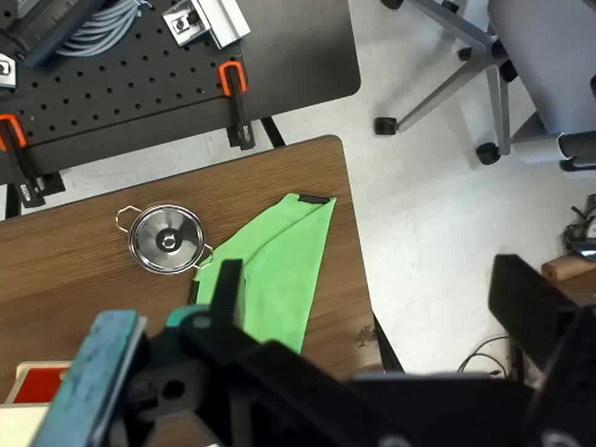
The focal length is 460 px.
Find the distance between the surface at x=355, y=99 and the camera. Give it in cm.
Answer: 135.2 centimetres
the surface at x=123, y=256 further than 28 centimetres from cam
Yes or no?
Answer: yes
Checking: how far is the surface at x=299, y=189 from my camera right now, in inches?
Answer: 26.9 inches
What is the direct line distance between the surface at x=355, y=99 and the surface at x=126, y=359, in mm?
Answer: 1333 millimetres
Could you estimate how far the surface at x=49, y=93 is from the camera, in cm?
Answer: 53.0 centimetres
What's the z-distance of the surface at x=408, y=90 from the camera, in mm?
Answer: 1382 millimetres
